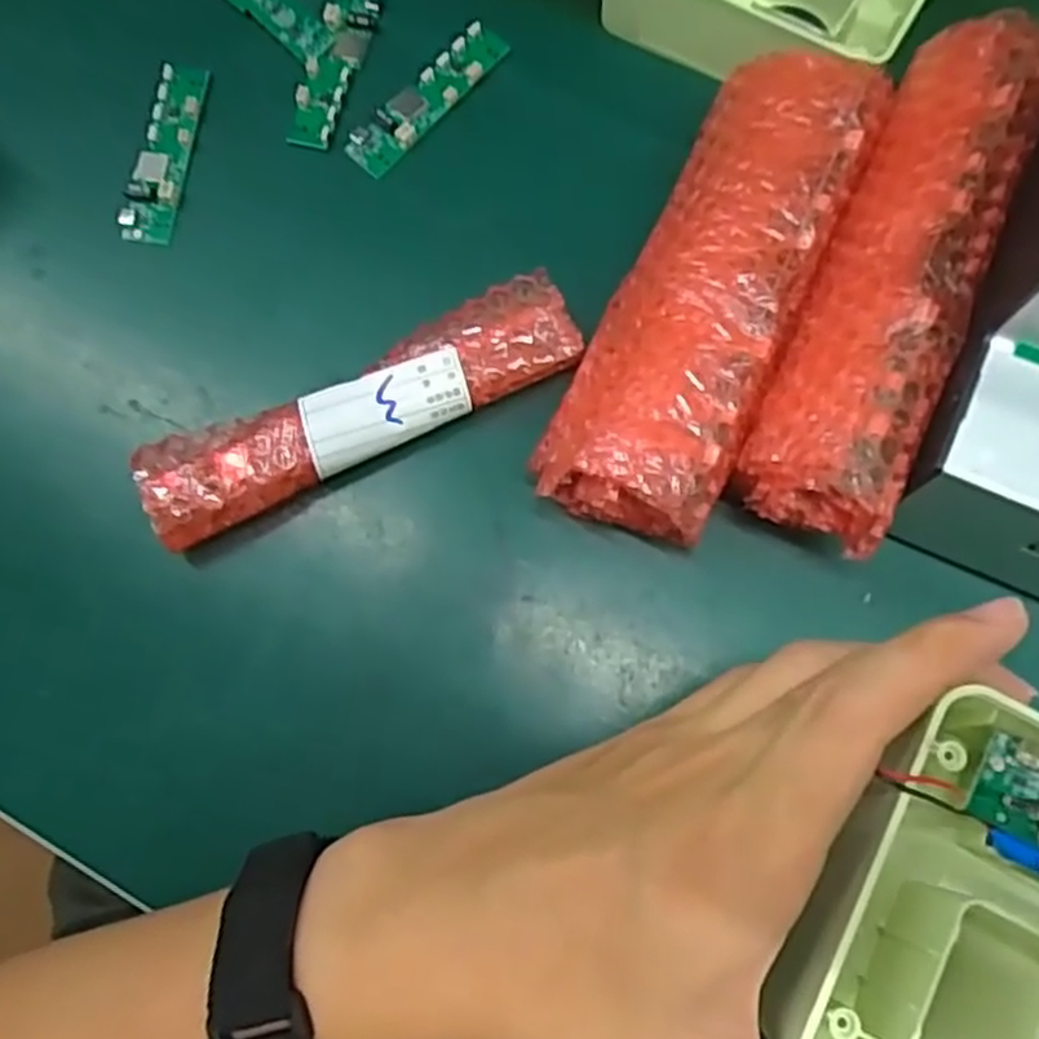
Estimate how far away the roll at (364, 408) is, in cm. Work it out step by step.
Opposite edges: (143, 507), (566, 306)
Physical size ≈ 20.2 cm
Size in the image = √((566 - 143)² + (507 - 306)²) = 468 px
Focal length ≈ 890 px
Depth = focal length · physical size / size in the image = 890 · 20.2 / 468 = 38.4 cm
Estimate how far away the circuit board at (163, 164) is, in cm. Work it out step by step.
Opposite edges: (186, 67), (139, 243)
Physical size ≈ 8.6 cm
Size in the image = √((186 - 139)² + (243 - 67)²) = 182 px
Depth = focal length · physical size / size in the image = 890 · 8.6 / 182 = 42.1 cm
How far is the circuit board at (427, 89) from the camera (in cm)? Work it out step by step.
Opposite edges: (356, 164), (493, 32)
Physical size ≈ 9.0 cm
Size in the image = √((493 - 356)² + (164 - 32)²) = 190 px
Depth = focal length · physical size / size in the image = 890 · 9.0 / 190 = 42.2 cm
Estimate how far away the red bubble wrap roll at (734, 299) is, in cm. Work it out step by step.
Opposite edges: (833, 58), (601, 522)
Physical size ≈ 21.5 cm
Size in the image = √((833 - 601)² + (522 - 58)²) = 519 px
Depth = focal length · physical size / size in the image = 890 · 21.5 / 519 = 36.9 cm
